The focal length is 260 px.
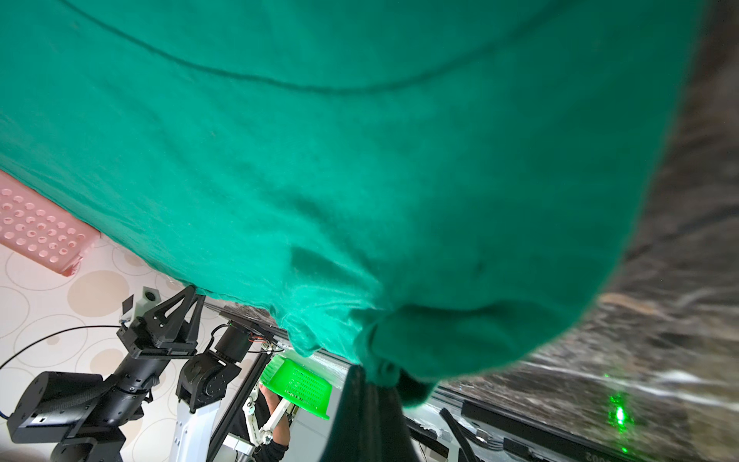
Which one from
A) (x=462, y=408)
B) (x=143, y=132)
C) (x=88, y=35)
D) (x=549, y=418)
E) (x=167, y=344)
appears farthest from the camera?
(x=167, y=344)

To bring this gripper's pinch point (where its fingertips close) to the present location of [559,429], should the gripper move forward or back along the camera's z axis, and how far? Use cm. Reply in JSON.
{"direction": "forward", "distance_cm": 7.3}

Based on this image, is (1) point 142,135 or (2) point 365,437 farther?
(1) point 142,135

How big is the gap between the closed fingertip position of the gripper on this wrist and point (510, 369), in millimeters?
75

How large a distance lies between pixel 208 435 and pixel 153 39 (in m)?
0.696

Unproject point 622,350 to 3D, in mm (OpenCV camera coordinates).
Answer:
(75, 33, 77)

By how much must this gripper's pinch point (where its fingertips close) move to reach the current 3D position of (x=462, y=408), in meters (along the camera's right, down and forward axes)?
(0.079, 0.090, 0.122)

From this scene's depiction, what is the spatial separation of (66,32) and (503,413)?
27.4 centimetres

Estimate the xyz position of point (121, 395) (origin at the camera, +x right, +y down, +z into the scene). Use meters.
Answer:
(-0.361, 0.226, 0.377)

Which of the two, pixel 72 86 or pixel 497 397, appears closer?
pixel 72 86

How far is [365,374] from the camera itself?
85 mm

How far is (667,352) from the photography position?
6.9 cm

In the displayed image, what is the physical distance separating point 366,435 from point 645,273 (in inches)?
2.75

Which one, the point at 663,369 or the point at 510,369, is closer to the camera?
the point at 663,369

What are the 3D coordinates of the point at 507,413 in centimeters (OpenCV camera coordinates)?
(10.1, 12.4, 18.7)

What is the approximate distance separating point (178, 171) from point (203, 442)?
0.657m

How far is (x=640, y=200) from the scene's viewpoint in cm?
4.2

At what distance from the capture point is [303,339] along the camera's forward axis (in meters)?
0.225

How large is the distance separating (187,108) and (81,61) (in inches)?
1.38

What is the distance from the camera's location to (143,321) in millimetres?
410

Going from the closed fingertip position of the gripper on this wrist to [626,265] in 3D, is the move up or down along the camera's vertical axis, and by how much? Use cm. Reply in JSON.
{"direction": "up", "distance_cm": 4.4}

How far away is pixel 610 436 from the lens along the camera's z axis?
0.450 feet

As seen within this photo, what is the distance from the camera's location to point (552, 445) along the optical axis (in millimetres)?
170

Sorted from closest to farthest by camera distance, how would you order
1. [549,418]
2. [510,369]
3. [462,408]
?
[510,369]
[549,418]
[462,408]

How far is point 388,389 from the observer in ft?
0.258

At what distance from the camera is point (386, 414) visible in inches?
2.72

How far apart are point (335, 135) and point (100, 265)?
88.8 cm
